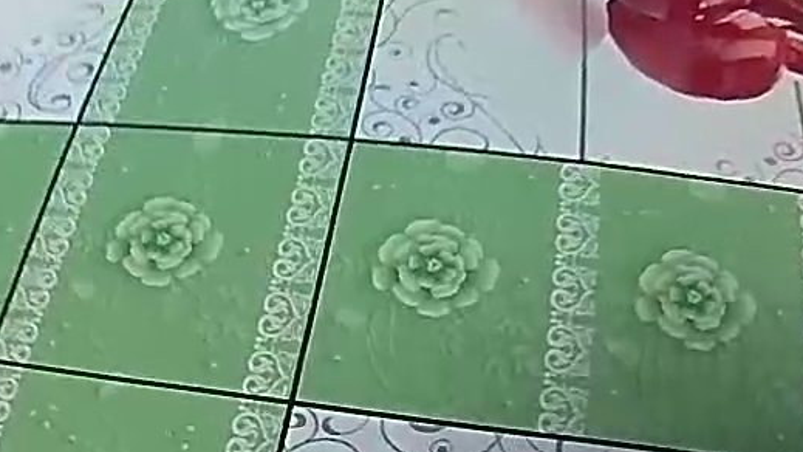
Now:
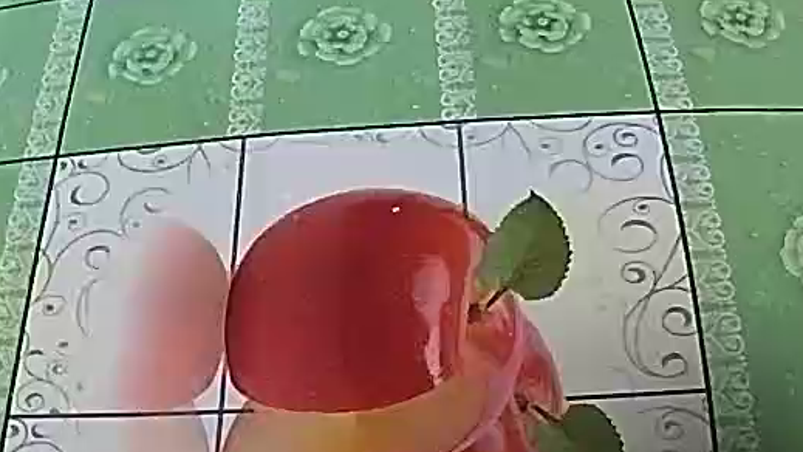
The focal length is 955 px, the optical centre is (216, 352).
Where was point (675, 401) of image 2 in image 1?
out of view
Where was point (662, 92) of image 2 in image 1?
out of view
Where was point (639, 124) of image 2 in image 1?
out of view
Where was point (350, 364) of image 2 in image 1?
out of view
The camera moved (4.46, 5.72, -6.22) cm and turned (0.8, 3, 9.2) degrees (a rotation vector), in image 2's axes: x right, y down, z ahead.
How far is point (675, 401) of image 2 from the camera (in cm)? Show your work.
In image 1: out of view, so can't triangulate
Depth ≈ 16.5 cm
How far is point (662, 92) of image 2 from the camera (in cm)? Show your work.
In image 1: out of view, so can't triangulate
Depth ≈ 19.5 cm
